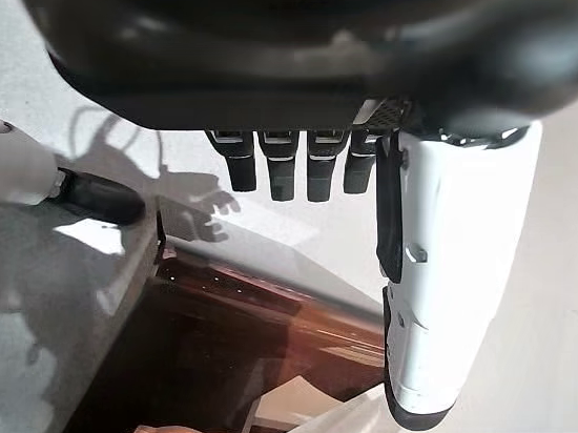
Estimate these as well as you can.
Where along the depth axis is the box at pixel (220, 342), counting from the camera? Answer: Approx. 0.264 m.
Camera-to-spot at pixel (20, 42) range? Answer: Approx. 0.501 m.
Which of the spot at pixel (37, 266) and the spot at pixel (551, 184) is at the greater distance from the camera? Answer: The spot at pixel (551, 184).
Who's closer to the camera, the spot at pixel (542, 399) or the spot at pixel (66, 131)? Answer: The spot at pixel (66, 131).
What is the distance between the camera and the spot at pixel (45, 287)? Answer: Approx. 0.510 m.
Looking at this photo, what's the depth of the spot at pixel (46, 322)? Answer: Approx. 0.510 m.
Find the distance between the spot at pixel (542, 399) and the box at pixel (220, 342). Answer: Approx. 1.306 m.
